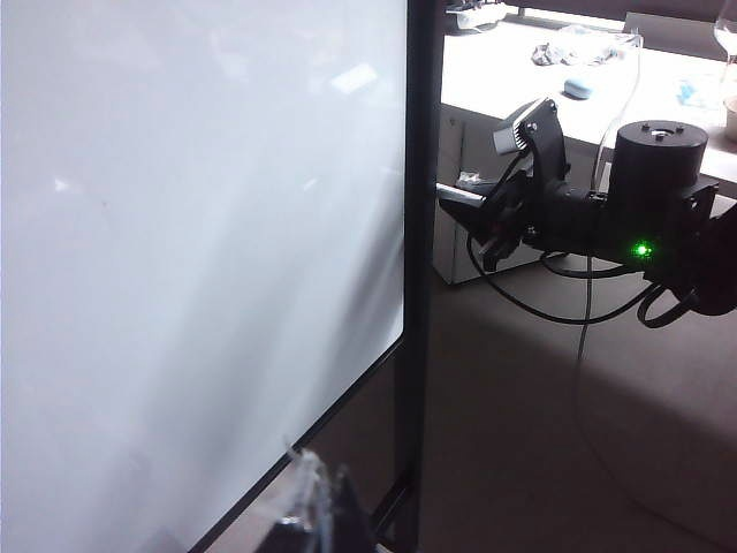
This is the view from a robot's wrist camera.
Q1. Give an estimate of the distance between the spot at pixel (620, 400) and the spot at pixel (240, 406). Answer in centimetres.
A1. 123.2 cm

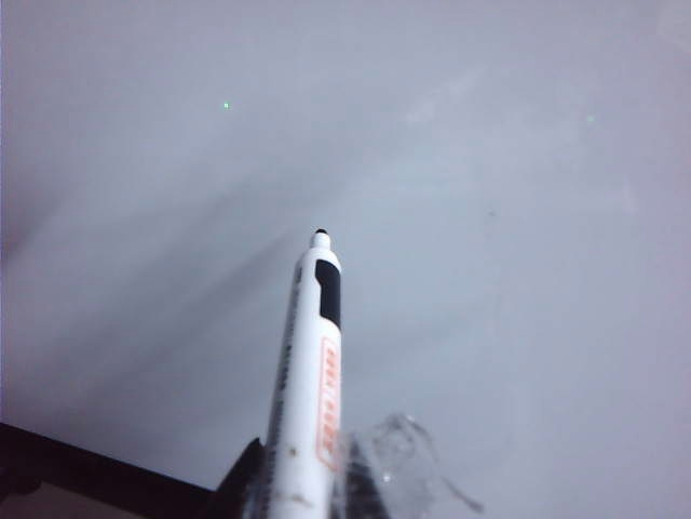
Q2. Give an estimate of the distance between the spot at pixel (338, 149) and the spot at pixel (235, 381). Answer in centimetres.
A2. 19.1 cm

